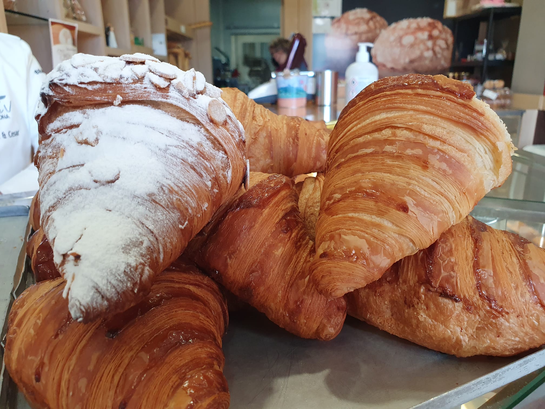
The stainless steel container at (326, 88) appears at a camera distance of 1.7 m.
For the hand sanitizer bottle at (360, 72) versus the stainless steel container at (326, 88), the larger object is the hand sanitizer bottle.
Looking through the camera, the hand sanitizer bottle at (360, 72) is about 1.3 m away.
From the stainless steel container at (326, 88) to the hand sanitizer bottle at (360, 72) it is 0.5 m.
